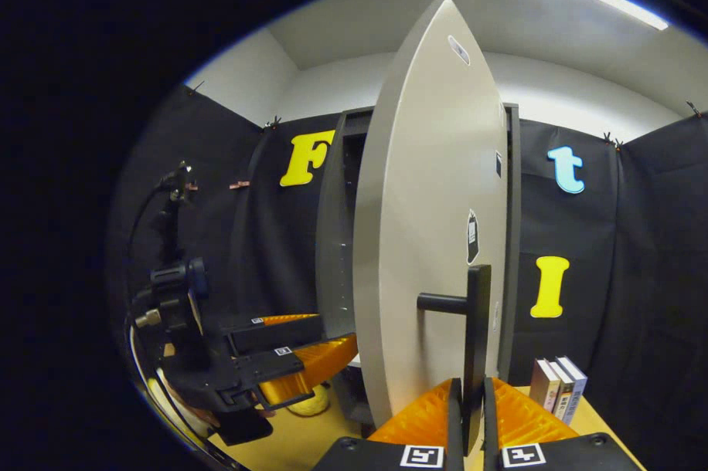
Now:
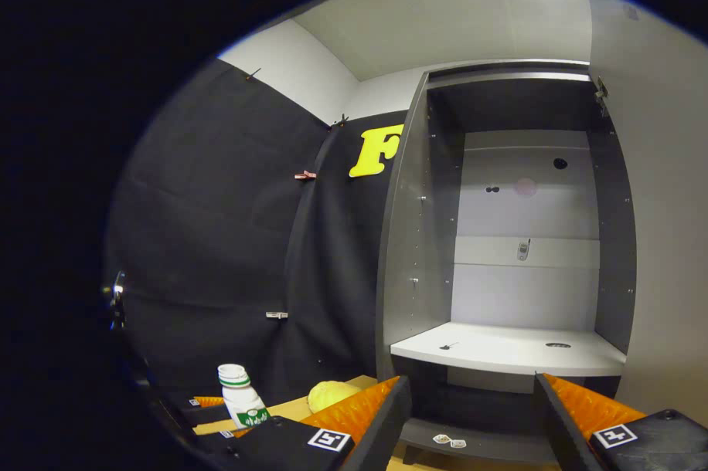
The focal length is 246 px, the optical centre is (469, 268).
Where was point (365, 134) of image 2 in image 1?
[295, 140]
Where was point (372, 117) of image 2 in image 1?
[303, 120]
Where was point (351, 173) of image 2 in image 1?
[282, 182]
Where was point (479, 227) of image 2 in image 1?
hidden
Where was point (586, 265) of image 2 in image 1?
hidden
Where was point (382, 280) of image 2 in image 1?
[322, 316]
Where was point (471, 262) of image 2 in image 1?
hidden
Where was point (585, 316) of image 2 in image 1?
hidden
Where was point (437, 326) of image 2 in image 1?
hidden
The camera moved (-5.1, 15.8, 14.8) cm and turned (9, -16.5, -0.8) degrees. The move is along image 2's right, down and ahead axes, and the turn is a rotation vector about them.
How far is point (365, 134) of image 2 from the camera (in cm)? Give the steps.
Match in image 1: (295, 140)
Lens distortion: too large to triangulate
Depth by eye ≈ 85.0 cm
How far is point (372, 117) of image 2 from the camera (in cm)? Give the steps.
Match in image 1: (303, 120)
Lens distortion: too large to triangulate
Depth by eye ≈ 86.6 cm
